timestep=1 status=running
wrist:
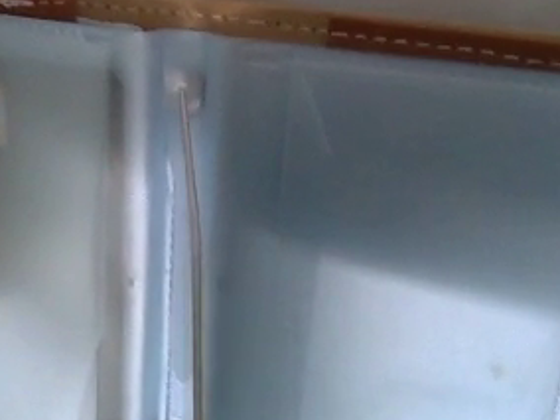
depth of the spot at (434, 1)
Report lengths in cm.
11.9

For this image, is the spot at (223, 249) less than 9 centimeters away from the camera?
no

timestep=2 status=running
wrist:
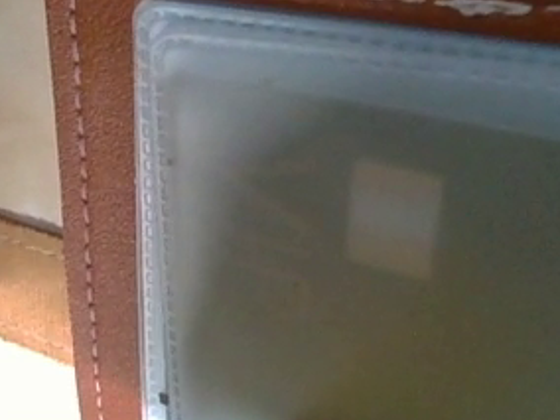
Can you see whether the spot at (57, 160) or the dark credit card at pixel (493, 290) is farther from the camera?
spot at (57, 160)

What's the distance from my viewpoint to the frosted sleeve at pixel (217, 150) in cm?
7.8

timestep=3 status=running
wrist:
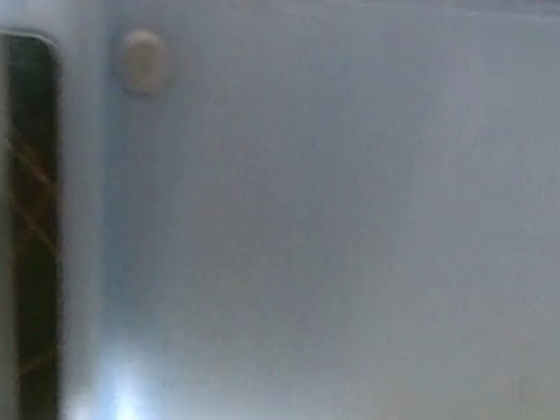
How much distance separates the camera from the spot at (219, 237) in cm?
9.3

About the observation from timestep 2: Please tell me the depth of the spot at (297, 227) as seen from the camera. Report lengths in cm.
7.8

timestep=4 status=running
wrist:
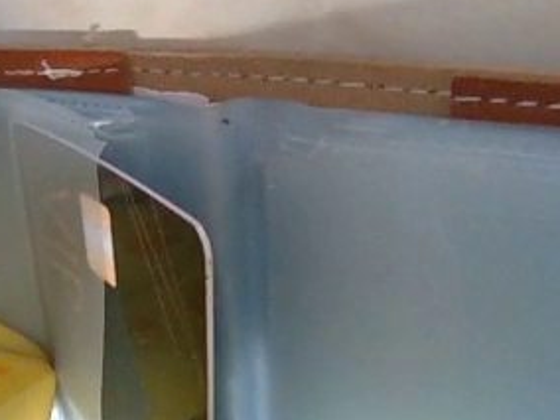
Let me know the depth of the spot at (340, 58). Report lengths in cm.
9.5

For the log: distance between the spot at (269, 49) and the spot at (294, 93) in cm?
0.7

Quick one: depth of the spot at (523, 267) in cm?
9.1

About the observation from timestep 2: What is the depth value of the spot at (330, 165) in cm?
7.4

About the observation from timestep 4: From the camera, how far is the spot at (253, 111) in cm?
9.7

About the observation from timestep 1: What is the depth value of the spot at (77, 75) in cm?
12.5

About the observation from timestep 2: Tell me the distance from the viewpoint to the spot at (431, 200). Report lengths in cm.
7.1

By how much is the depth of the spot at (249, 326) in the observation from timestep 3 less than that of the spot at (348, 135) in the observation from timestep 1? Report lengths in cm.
2.6

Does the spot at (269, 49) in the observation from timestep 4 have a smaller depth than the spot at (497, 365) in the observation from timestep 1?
yes

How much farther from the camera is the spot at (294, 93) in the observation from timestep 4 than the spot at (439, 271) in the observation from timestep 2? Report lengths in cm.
2.3

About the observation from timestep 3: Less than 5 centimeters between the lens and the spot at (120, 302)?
no

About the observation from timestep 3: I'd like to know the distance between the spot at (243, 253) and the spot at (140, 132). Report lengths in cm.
1.9

